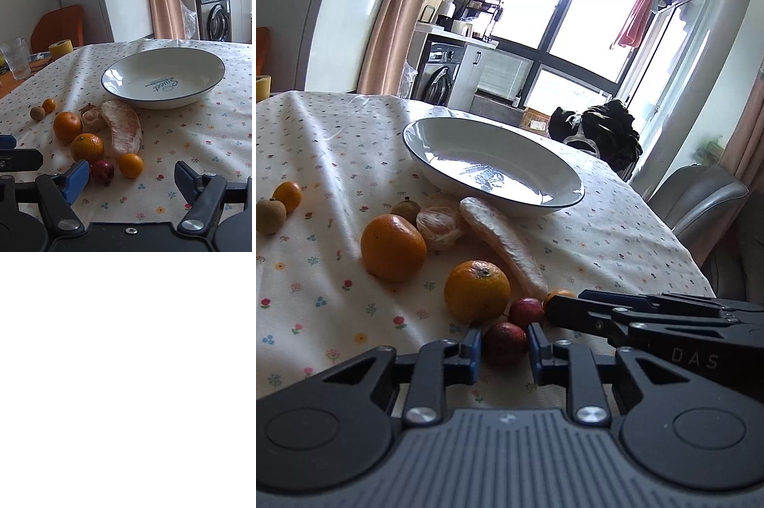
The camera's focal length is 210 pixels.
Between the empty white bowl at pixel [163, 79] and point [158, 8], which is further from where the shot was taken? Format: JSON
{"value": "point [158, 8]"}
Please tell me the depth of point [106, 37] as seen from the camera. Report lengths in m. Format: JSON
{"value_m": 1.136}
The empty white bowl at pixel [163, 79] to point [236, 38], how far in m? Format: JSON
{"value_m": 2.210}
